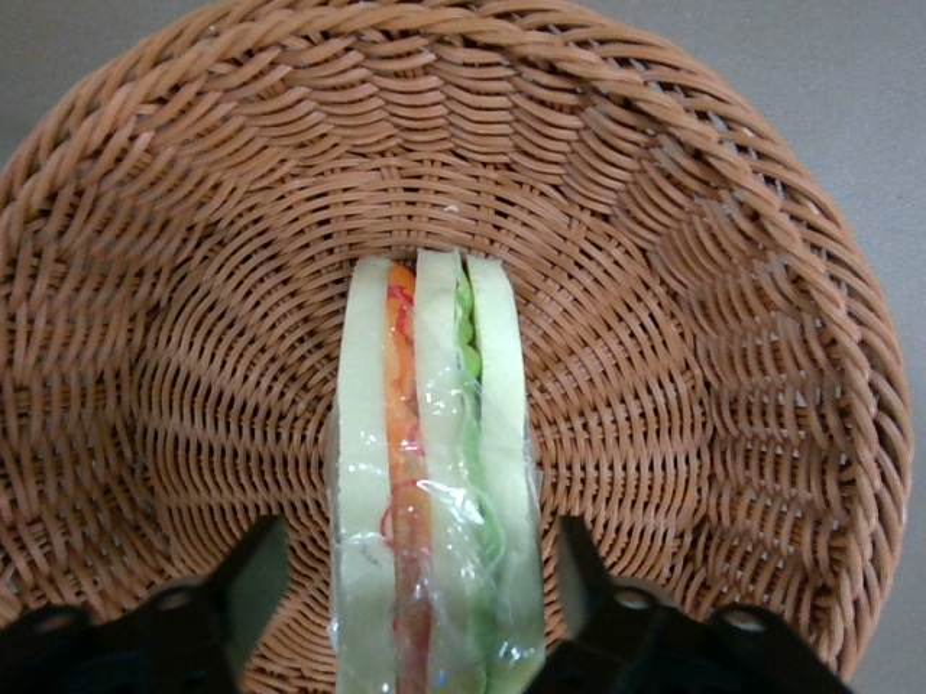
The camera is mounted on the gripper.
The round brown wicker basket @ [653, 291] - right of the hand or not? Yes
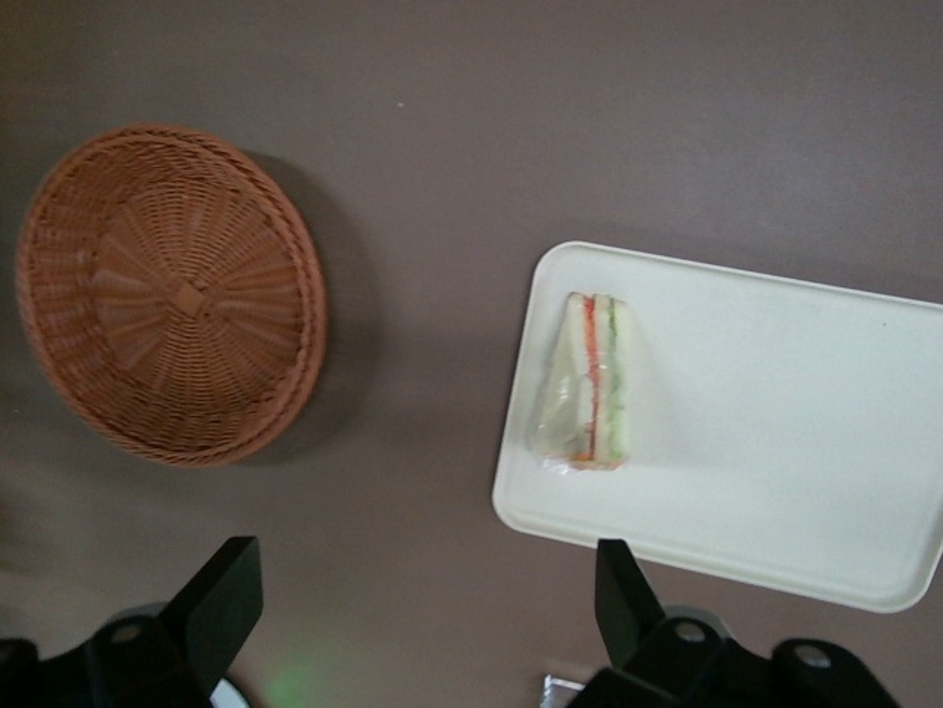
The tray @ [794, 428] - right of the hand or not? Yes
